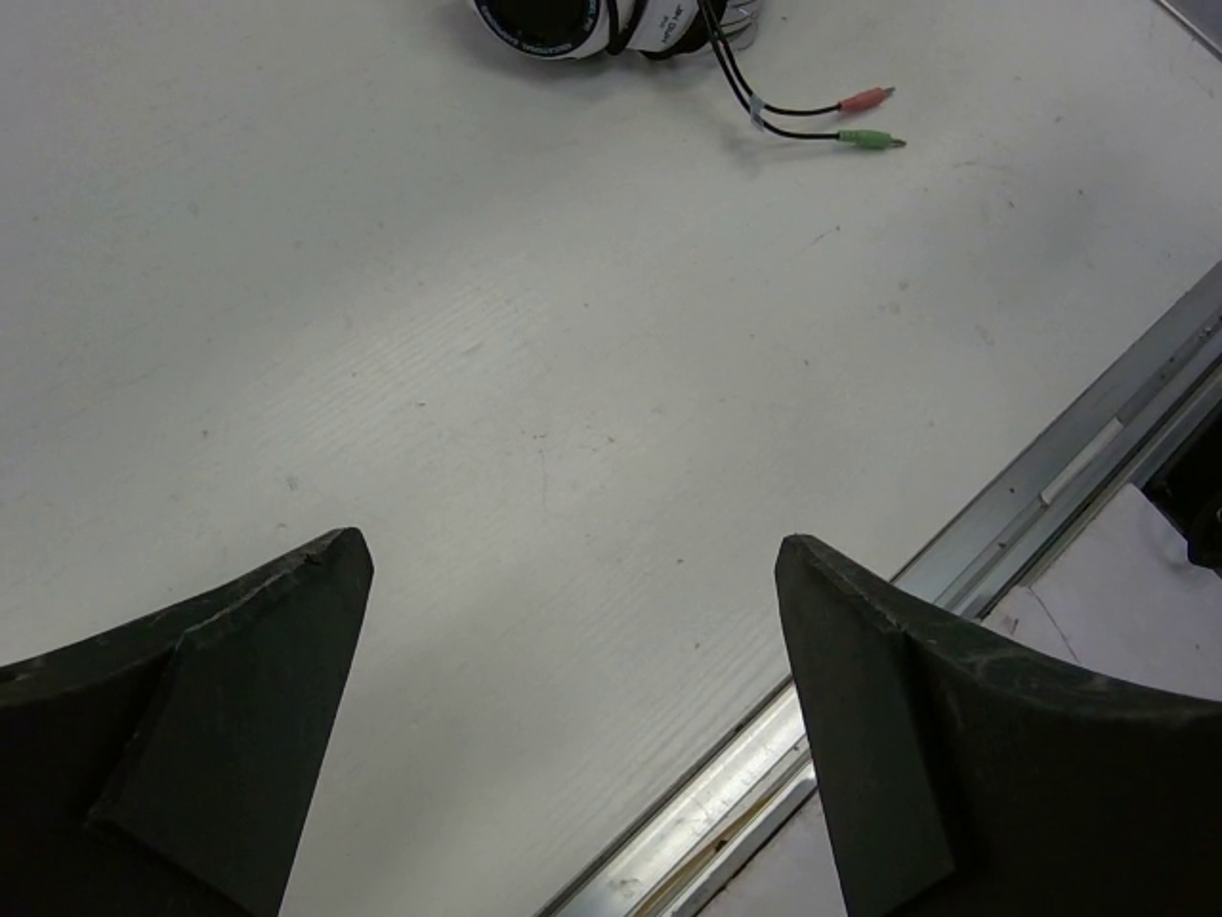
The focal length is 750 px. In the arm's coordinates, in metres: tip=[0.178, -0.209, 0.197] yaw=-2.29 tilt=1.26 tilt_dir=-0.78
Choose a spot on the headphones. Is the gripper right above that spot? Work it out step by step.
Headphones: pixel (554, 29)
Spot straight below the gripper: (513, 658)
Error right in the picture ≈ 0.005 m
Error up in the picture ≈ 0.311 m
Picture right, in the arm's axes = (cos(yaw), sin(yaw)) = (cos(-2.29), sin(-2.29)) = (-0.659, -0.752)
Picture up, in the arm's axes = (-sin(yaw), cos(yaw)) = (0.752, -0.659)
Move = error right · picture right + error up · picture up = 0.005 · (-0.659, -0.752) + 0.311 · (0.752, -0.659) = (0.231, -0.209) m
Target = tip + move = (0.178, -0.209) + (0.231, -0.209) = (0.409, -0.418) m
Distance to move = √(0.231² + (-0.209)²) = 0.312 m
Lined up (within 0.02 m)? 0.312 ≥ 0.02, so no
